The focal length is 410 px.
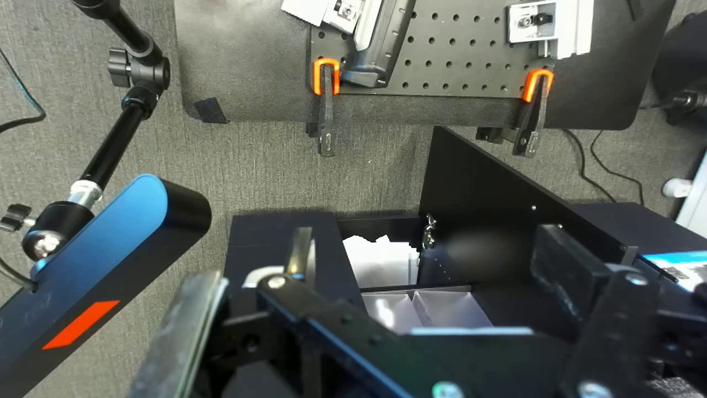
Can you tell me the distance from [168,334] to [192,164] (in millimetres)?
1283

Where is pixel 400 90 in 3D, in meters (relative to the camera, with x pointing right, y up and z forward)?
(0.056, 0.134, 0.498)

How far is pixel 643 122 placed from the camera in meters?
1.546

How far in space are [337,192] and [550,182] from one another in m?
0.839

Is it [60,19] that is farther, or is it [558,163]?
[558,163]

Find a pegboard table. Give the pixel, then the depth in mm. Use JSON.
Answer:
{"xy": [442, 66], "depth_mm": 495}

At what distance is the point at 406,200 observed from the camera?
58.67 inches

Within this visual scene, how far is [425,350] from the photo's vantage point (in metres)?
0.081

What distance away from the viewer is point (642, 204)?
5.622ft

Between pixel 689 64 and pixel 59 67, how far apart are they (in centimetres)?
184.1

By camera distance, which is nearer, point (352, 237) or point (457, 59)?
point (457, 59)

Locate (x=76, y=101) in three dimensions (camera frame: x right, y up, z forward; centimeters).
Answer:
(-77.9, 27.5, 113.6)

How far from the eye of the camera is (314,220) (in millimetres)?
1346

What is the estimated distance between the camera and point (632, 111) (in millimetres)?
584

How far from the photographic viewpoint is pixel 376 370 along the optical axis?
0.249ft

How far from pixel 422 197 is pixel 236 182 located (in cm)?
64.2

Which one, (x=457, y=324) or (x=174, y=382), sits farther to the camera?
(x=457, y=324)

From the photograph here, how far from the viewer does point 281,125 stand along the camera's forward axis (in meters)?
1.287
